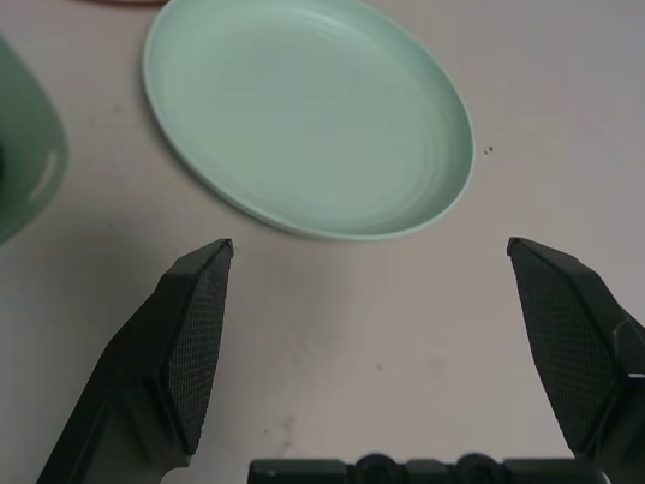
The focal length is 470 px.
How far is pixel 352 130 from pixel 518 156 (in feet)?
0.38

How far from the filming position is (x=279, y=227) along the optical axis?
0.22m

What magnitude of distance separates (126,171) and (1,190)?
5.0cm

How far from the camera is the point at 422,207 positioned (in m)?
0.25

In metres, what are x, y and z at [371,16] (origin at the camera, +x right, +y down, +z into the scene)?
(0.033, -0.153, 0.312)

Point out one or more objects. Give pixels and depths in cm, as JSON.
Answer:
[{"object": "mint green plate", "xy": [309, 101], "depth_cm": 27.3}]

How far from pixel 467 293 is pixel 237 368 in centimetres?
12.2

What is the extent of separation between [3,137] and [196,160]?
83mm

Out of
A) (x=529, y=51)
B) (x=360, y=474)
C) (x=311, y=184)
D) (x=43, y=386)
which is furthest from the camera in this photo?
(x=529, y=51)

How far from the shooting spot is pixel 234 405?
18.7 centimetres

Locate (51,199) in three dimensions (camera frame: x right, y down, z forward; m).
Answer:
(-0.116, -0.018, 0.202)

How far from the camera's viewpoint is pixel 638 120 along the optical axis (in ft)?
1.19

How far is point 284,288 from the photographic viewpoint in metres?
0.22

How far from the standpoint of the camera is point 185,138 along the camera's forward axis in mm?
233

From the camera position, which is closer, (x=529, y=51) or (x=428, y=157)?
(x=428, y=157)

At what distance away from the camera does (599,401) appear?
0.269 ft

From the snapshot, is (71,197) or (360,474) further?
(71,197)

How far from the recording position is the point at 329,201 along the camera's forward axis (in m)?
0.24
